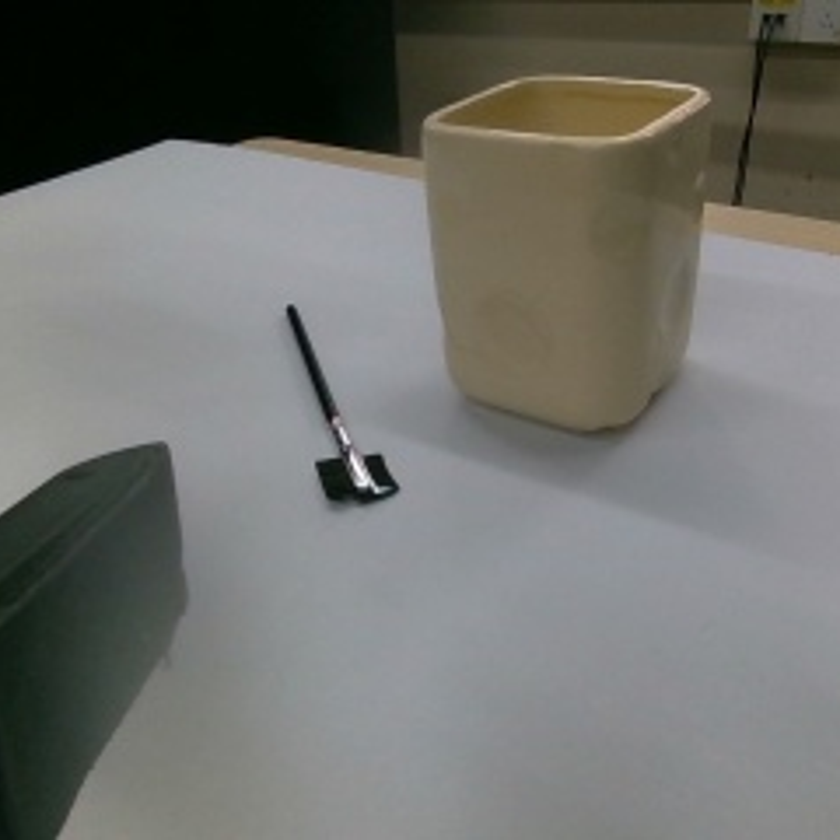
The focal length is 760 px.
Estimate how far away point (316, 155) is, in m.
0.709
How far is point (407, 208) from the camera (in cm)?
50.6
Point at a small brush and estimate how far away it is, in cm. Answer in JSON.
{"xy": [327, 400], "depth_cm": 31.1}
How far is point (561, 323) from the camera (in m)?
0.253
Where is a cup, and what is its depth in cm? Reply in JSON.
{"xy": [572, 246], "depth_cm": 23.6}
